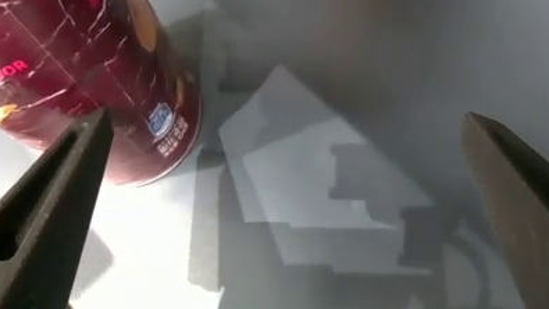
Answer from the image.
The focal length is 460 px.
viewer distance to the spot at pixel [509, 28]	231 mm.
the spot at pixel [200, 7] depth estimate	237 mm.
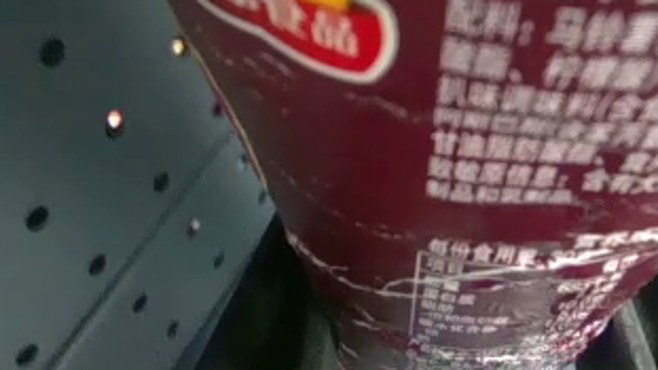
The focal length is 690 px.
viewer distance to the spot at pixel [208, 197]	197 mm.
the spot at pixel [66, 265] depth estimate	159 mm.
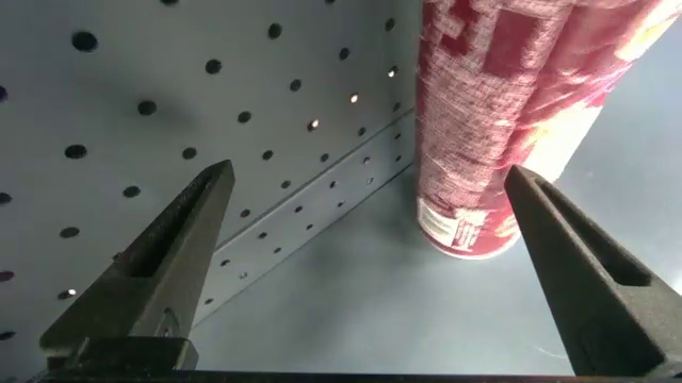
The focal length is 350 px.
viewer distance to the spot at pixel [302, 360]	194 mm.
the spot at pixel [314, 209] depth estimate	210 mm.
